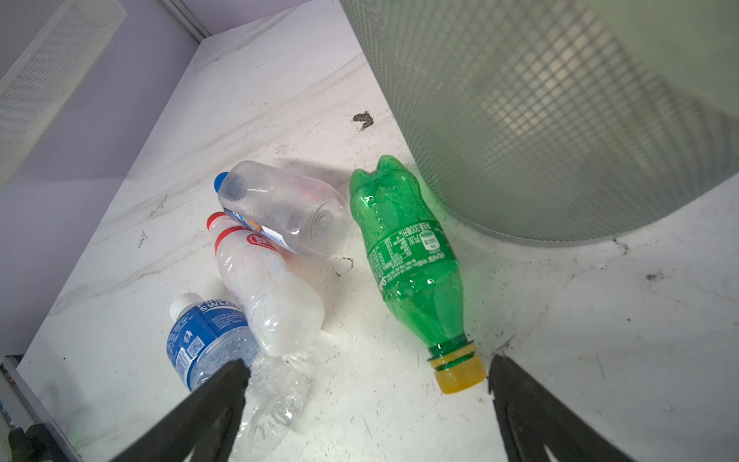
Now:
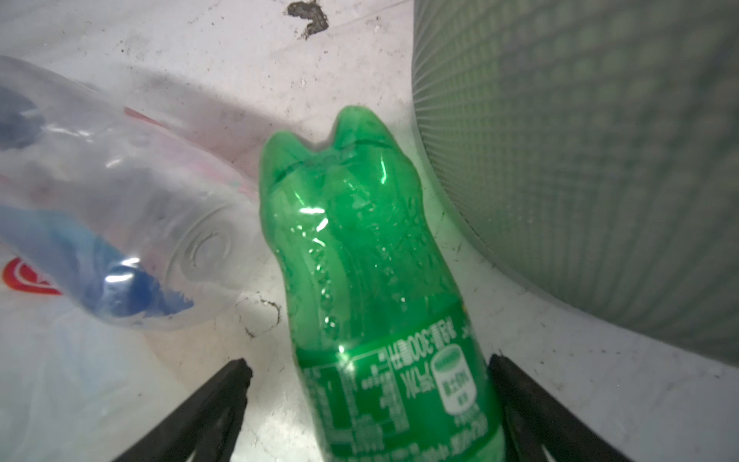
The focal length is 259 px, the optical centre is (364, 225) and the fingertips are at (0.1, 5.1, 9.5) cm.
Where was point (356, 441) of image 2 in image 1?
[393, 264]
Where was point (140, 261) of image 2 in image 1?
[301, 223]
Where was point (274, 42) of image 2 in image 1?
[347, 135]
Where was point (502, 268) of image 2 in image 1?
[468, 224]
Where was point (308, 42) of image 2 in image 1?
[363, 132]
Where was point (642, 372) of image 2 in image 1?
[555, 270]
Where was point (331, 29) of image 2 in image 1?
[375, 123]
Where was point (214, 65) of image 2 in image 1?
[318, 151]
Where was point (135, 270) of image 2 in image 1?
[299, 228]
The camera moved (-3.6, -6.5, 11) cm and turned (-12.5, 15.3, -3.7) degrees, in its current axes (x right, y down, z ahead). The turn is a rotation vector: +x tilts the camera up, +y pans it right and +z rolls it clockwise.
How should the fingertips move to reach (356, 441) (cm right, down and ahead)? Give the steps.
Match in image 1: (393, 264)
Lens distortion: small
With the camera's turn undone = (393, 264) rotated by (12.5, -15.3, 3.7) degrees = (322, 206)
Parallax in y = 206 - 441 = -235 px
Pixels from centre = 206 - 225 = -19 px
Depth = (focal length * move down - pixels from centre * move ahead) / parallax = (259 * (-6.5) - (-19) * 11) / (-235) = (-1683.5 - (-209)) / (-235) = -1474.5 / (-235) = 6.3 cm
Right of the camera ≈ -0.2 cm
Down from the camera ≈ 4.9 cm
From the fingertips = (right, down, depth) - fingertips = (-0.2, 4.9, 6.3) - (0.1, 5.1, 9.5) = (-0.3, -0.2, -3.2) cm
Between the fingers? maybe
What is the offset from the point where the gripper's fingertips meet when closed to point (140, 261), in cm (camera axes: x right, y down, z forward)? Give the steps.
Match in image 1: (301, 223)
Lens distortion: small
With the camera's turn undone = (301, 223) rotated by (12.5, -15.3, 3.7) degrees = (219, 154)
Parallax in y = 154 - 261 = -107 px
Pixels from centre = 154 - 225 = -71 px
Depth = (focal length * move down - pixels from centre * move ahead) / parallax = (259 * (-6.5) - (-71) * 11) / (-107) = (-1683.5 - (-781)) / (-107) = -902.5 / (-107) = 8.4 cm
Right of the camera = (x - centre x) * depth / focal length = (140 - 364) * 8.4 / 259 = -7.3 cm
Down from the camera = (y - centre y) * depth / focal length = (261 - 225) * 8.4 / 259 = 1.2 cm
From the fingertips = (right, down, depth) - fingertips = (-7.3, 1.2, 8.4) - (0.1, 5.1, 9.5) = (-7.4, -3.9, -1.1) cm
Between the fingers? no
